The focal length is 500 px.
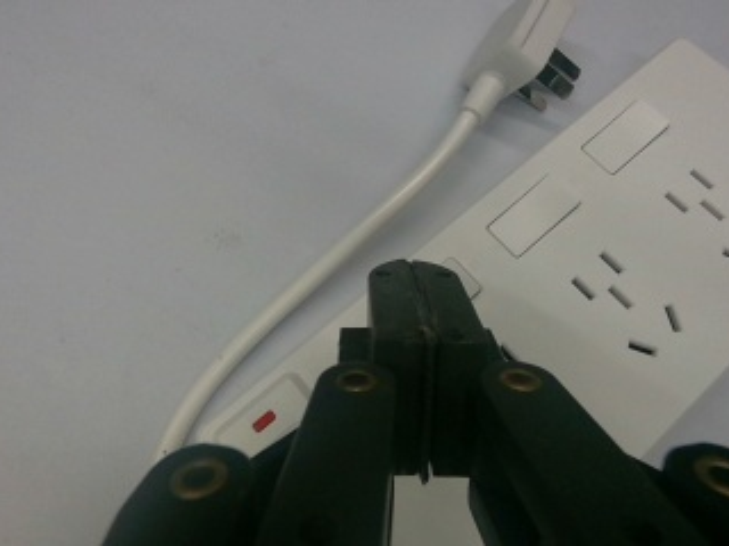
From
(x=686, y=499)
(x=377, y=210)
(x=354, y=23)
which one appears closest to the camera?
(x=686, y=499)

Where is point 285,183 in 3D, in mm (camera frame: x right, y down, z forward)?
(-30, -34, 189)

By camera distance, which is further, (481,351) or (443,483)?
(443,483)

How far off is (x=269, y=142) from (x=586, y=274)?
126 millimetres

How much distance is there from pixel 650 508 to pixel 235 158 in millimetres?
178

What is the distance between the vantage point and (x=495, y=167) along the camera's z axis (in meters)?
0.188

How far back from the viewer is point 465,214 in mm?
155

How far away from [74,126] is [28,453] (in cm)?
12.6

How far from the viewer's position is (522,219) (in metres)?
0.154

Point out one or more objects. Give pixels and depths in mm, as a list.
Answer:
- switch [534, 212]: 154 mm

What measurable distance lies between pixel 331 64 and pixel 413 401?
17.0cm

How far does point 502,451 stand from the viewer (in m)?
0.064

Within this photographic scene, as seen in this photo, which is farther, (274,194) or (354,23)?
(354,23)

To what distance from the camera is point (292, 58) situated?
0.209 m

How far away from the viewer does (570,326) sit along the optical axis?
0.142 m

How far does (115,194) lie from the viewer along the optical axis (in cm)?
19.0

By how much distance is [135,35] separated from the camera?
0.215 metres

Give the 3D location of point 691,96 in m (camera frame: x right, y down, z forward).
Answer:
(0.111, -0.060, 0.166)
